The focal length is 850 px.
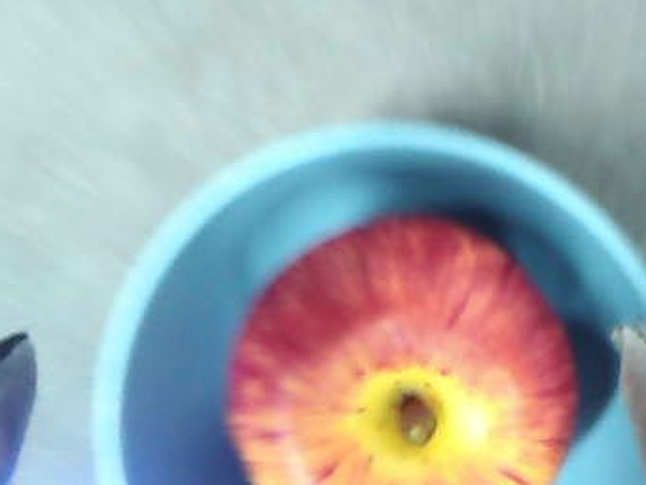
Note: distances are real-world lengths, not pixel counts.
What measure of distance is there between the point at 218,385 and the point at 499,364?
0.277ft

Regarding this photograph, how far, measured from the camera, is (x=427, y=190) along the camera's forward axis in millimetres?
200

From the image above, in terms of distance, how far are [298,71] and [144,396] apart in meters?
0.098

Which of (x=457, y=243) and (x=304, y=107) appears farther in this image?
(x=304, y=107)

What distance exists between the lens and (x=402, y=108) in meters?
0.231

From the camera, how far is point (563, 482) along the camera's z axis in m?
0.204

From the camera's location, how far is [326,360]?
0.546ft

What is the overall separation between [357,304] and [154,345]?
0.056m

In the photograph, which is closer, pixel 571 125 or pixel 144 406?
pixel 144 406

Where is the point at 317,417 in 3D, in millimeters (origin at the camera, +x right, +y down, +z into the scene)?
(-1, 34, 168)

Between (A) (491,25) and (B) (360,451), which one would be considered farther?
(A) (491,25)

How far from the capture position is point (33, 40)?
0.823 ft

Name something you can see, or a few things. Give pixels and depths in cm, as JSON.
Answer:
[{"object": "bowl", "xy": [175, 383], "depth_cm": 20.6}, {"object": "apple", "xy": [404, 395], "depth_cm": 17.2}]

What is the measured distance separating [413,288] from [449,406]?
2.5 centimetres

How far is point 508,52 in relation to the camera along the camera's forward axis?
0.737ft

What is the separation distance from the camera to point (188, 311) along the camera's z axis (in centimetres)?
20.5

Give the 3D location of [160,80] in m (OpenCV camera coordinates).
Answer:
(-0.047, -0.047, 0.244)

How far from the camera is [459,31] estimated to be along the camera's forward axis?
0.745ft
